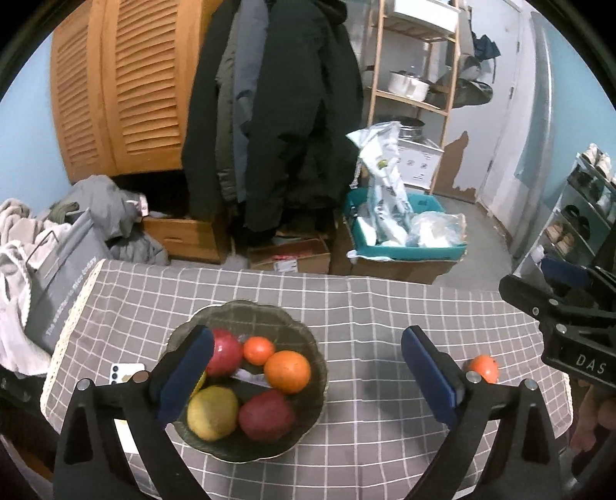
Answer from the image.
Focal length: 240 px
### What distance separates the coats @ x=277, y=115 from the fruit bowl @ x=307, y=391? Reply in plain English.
Close to 0.524 meters.

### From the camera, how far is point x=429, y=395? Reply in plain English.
Maybe 0.074 meters.

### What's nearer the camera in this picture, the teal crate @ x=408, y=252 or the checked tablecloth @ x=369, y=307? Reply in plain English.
It looks like the checked tablecloth is nearer.

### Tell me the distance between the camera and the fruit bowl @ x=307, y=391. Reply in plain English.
About 0.288 meters.

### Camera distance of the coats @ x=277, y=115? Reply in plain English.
It's about 0.444 meters away.

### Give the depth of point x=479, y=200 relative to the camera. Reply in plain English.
Roughly 1.594 meters from the viewpoint.

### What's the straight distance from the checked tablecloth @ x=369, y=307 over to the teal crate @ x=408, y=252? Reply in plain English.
Approximately 0.259 meters.

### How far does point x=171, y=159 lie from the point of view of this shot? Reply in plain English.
Estimated at 0.606 meters.

